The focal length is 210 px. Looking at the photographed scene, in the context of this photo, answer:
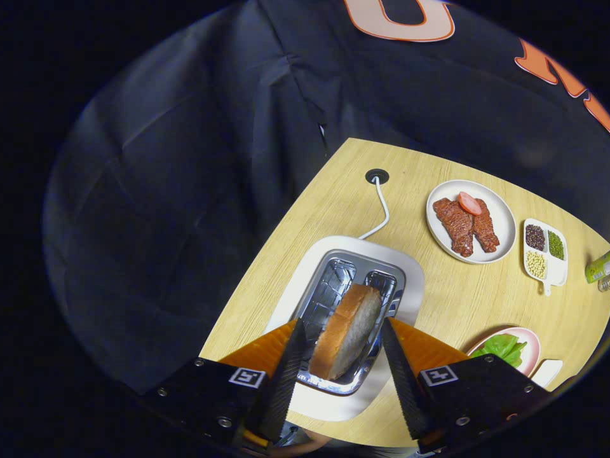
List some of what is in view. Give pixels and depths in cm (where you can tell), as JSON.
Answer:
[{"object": "pink plate", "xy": [532, 356]}, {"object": "leafy greens", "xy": [502, 347], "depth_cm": 15.7}, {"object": "green bottle", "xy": [607, 264]}, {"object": "bread slice", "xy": [345, 331], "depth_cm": 11.0}]

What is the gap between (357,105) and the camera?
2.040ft

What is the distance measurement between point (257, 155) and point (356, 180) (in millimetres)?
435

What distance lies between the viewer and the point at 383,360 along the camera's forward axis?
4.96 inches

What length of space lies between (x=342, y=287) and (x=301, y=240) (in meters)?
0.232

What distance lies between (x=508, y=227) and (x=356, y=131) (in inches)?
27.05

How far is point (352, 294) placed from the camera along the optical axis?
12.8 centimetres

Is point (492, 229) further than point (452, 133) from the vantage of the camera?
No

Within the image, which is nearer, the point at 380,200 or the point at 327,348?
the point at 327,348

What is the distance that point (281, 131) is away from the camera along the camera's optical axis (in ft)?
2.286

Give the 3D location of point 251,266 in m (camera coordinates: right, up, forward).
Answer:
(-0.113, -0.088, 0.421)

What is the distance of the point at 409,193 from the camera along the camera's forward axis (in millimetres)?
400

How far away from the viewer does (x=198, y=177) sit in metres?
0.592

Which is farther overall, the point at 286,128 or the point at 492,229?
the point at 286,128

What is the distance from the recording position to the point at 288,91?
0.580 meters

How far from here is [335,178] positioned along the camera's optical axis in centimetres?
48.6

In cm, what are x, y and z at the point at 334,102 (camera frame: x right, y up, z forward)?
(8.1, 53.9, 63.2)

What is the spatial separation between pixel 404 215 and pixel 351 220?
0.108 metres
